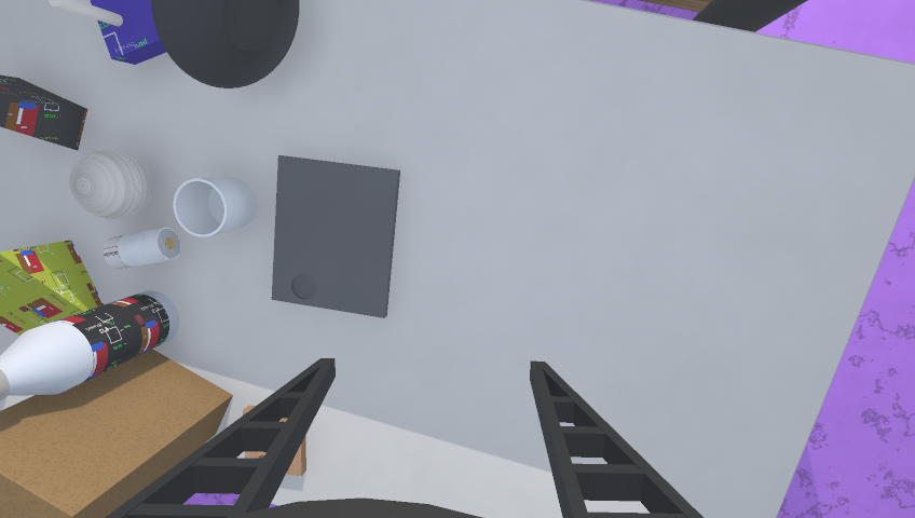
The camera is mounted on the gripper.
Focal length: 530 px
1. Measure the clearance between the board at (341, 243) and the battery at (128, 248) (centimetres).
10.1
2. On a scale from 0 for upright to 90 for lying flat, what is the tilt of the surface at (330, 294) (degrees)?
90
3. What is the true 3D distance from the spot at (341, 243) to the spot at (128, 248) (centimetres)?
20.8
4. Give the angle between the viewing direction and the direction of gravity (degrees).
14
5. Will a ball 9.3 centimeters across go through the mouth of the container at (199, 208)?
nope
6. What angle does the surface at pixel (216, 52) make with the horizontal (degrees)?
48
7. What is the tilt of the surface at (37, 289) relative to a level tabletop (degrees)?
35
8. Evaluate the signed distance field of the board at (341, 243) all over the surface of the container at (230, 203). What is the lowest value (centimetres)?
2.3
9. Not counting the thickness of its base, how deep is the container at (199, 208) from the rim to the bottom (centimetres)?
4.7
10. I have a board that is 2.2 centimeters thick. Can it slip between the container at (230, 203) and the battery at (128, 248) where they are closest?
yep
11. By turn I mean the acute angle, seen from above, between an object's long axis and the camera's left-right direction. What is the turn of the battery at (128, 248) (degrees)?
11
